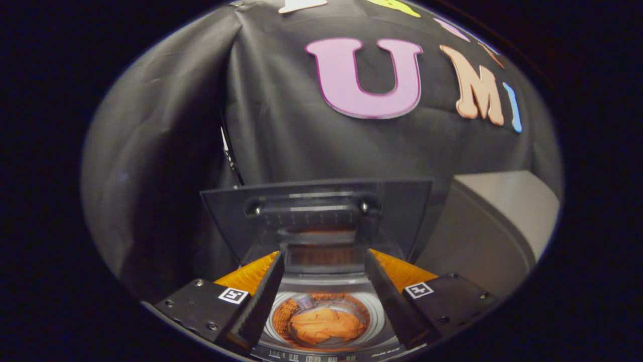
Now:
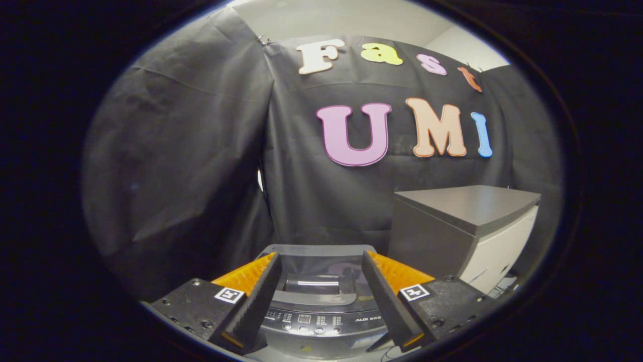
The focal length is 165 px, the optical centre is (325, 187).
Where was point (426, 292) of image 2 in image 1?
on the gripper
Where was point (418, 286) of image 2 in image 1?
on the gripper
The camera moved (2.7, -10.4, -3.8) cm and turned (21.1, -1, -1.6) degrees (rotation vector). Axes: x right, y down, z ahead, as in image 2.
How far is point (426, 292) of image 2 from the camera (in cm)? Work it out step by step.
Match in image 1: it moves with the camera, so can't triangulate
Depth by eye: about 5.7 cm
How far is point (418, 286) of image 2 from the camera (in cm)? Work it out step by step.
Match in image 1: it moves with the camera, so can't triangulate
Depth by eye: about 6.5 cm
